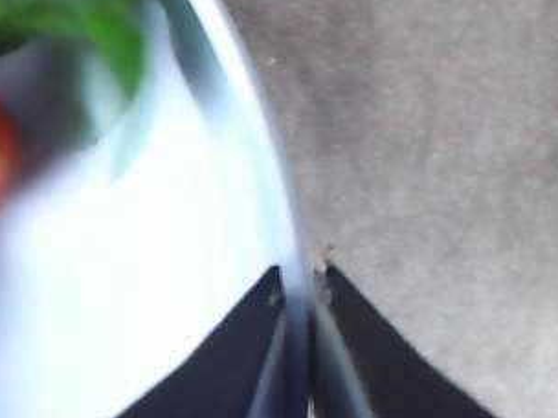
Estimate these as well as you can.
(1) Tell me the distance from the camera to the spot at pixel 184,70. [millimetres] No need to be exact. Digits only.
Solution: 155
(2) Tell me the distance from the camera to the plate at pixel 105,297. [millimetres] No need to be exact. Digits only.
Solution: 174
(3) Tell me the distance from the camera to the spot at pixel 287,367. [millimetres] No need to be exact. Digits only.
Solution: 118
